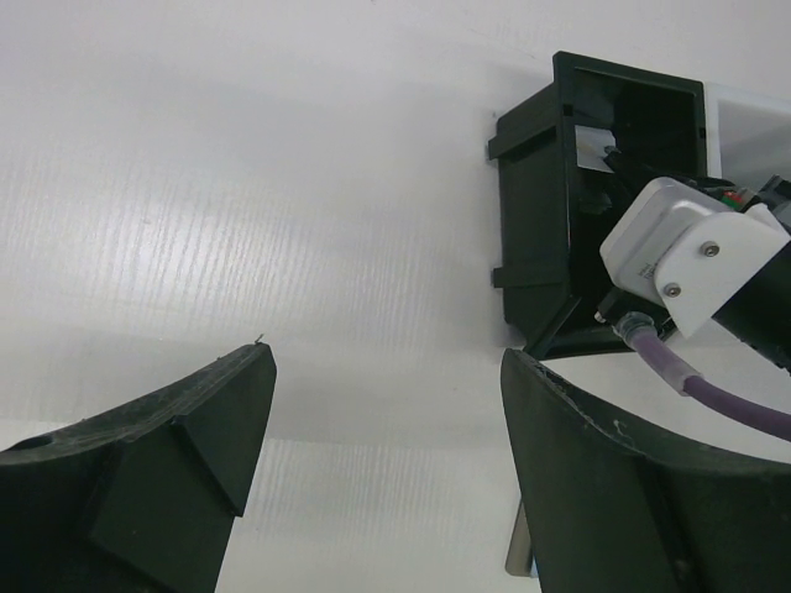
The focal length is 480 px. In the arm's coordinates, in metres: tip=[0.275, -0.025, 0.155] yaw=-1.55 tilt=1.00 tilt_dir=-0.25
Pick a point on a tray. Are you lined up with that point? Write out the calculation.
Tray: at (540, 184)
Where the gripper would land if lowered vertically: (298, 339)
Error right in the image ≈ 0.135 m
Error up in the image ≈ 0.096 m
Image right, in the arm's axes = (cos(yaw), sin(yaw)) = (cos(-1.55), sin(-1.55)) = (0.021, -1.000)
Image up, in the arm's axes = (-sin(yaw), cos(yaw)) = (1.000, 0.021)
Move = error right * image right + error up * image up = 0.135 * (0.021, -1.000) + 0.096 * (1.000, 0.021) = (0.099, -0.133) m
Target = tip + move = (0.275, -0.025) + (0.099, -0.133) = (0.374, -0.158) m
Distance to move = sqrt(0.099^2 + (-0.133)^2) = 0.166 m
Lined up (within 0.02 m)? 0.166 >= 0.02, so no
